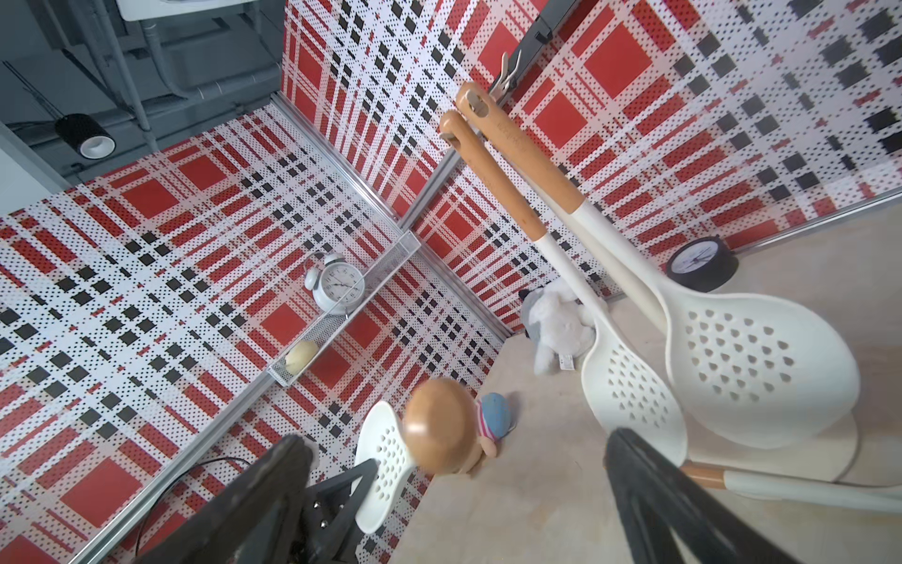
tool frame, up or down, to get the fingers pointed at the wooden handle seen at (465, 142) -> up
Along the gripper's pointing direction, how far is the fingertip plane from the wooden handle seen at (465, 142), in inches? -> 8.3
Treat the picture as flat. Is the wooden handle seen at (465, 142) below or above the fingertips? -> above
